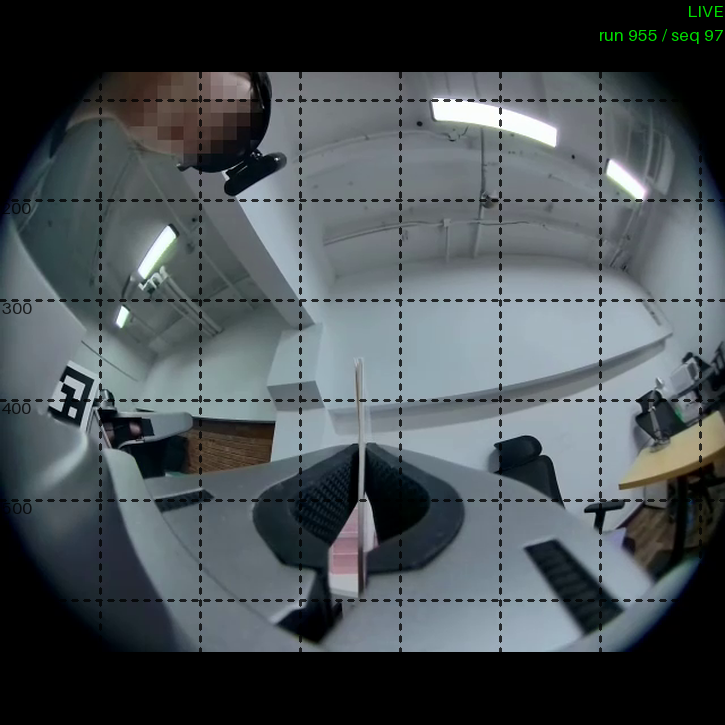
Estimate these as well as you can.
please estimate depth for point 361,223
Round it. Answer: Approx. 66 inches.
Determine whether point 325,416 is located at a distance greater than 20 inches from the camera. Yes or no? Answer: Yes.
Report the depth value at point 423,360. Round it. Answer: Approx. 46 inches.
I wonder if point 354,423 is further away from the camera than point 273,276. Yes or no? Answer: Yes.
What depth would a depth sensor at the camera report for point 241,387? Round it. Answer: Approx. 59 inches.
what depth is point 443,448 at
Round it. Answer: Approx. 38 inches.
